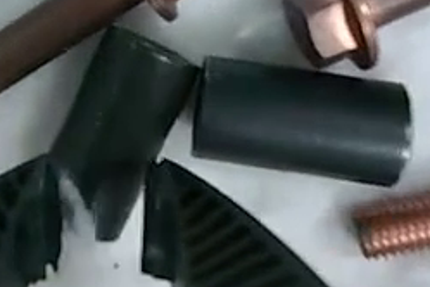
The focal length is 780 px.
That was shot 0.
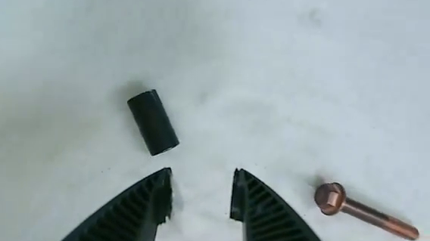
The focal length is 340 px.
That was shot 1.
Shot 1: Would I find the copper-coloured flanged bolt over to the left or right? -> Right
